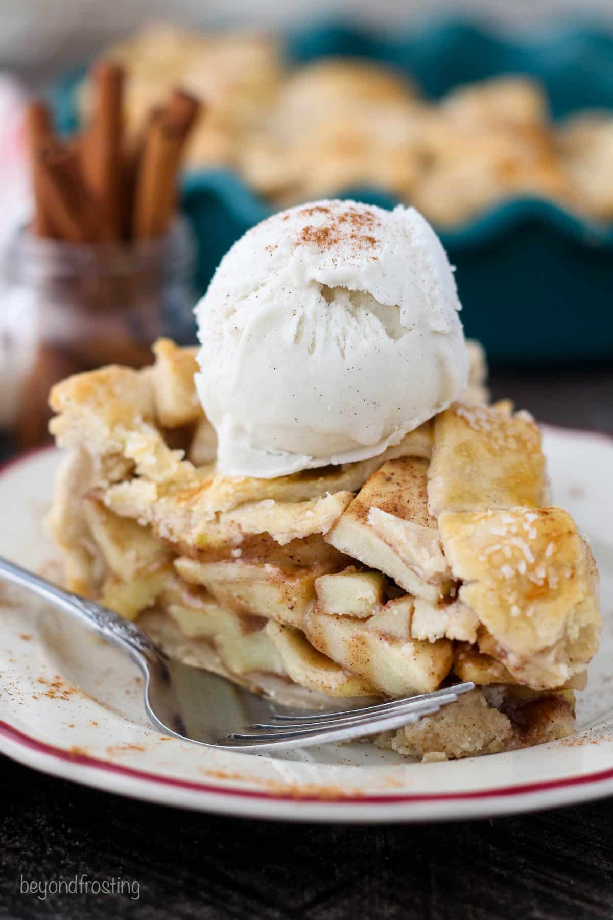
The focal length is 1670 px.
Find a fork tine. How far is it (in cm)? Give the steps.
Pixel: (327, 731)
Edges: (222, 746), (450, 700)
Apparent size = sqrt((450 - 222)^2 + (746 - 700)^2) = 233 px
Physical size: about 4.5 cm
Distance from the camera = focal length * physical size / apparent size = 1670 * 4.5 / 233 = 32.3 cm
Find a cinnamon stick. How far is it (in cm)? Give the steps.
Pixel: (104, 149)
Edges: (103, 61), (104, 239)
Apparent size = sqrt((104 - 103)^2 + (239 - 61)^2) = 178 px
Physical size: about 5.5 cm
Distance from the camera = focal length * physical size / apparent size = 1670 * 5.5 / 178 = 51.6 cm
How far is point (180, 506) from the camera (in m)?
0.358
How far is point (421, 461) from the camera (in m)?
0.357
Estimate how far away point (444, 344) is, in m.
0.354
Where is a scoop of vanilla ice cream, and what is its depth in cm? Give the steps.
Pixel: (328, 339)
Edges: (218, 465), (430, 228)
Apparent size = sqrt((430 - 218)^2 + (465 - 228)^2) = 318 px
Physical size: about 6.7 cm
Distance from the camera = focal length * physical size / apparent size = 1670 * 6.7 / 318 = 35.2 cm
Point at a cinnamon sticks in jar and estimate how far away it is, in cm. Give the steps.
Pixel: (96, 238)
Edges: (41, 440), (124, 73)
Apparent size = sqrt((124 - 41)^2 + (440 - 73)^2) = 376 px
Physical size: about 11.6 cm
Distance from the camera = focal length * physical size / apparent size = 1670 * 11.6 / 376 = 51.5 cm
